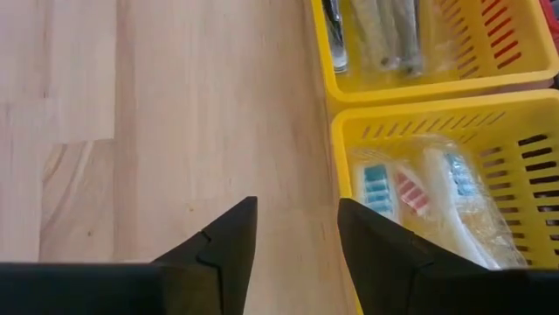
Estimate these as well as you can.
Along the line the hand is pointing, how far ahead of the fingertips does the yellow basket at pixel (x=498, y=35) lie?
79 millimeters.
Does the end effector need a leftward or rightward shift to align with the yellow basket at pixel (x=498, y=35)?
Right.
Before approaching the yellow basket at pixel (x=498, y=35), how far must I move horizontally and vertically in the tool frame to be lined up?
Right by 115 millimeters / up by 65 millimeters.
